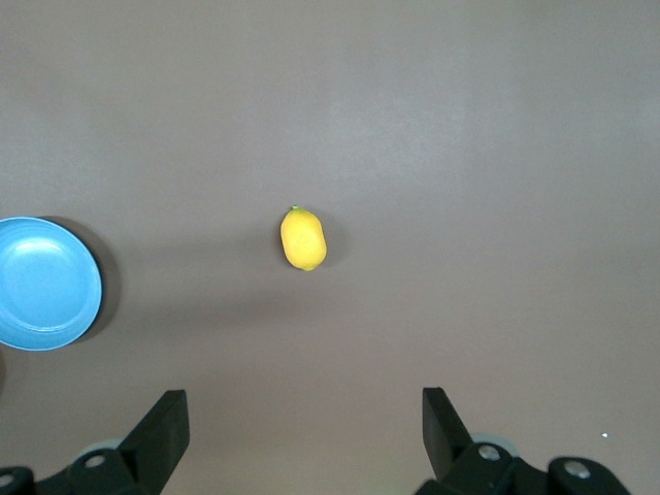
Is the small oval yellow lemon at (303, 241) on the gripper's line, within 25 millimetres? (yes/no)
No.
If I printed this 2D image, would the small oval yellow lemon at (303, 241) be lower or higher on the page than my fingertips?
Higher.
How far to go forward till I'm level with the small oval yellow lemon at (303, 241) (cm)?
~38.1 centimetres.
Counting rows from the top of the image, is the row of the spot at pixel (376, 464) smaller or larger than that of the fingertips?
Larger.
